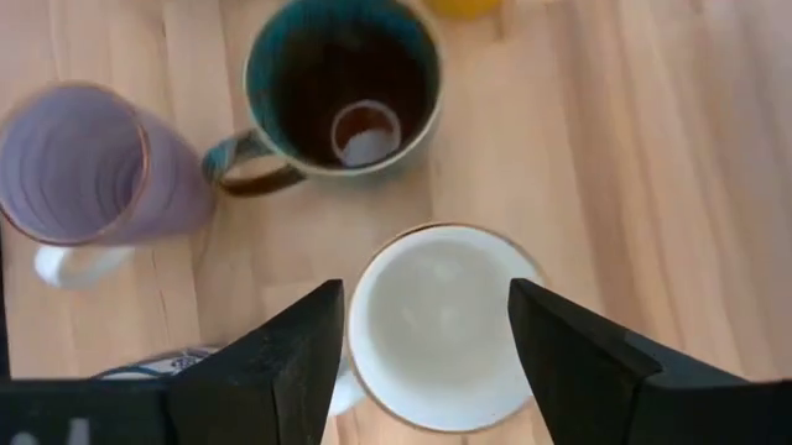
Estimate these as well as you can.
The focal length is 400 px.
how far left or right do the fingers have to go to be in line with the lilac mug at 86,167
Answer: 204 millimetres to the left
wrist cam: the white mug at 432,324 above or below the jaws' center line, how far
Answer: 47 millimetres down
Compute the distance from the fingertips to the dark mug at 344,100.
Answer: 208 millimetres
Find the distance between the lilac mug at 86,167 and the camera.
Answer: 250 millimetres
How far ahead of the fingertips, along the gripper's axis, is the white mug at 432,324?
Answer: 53 millimetres
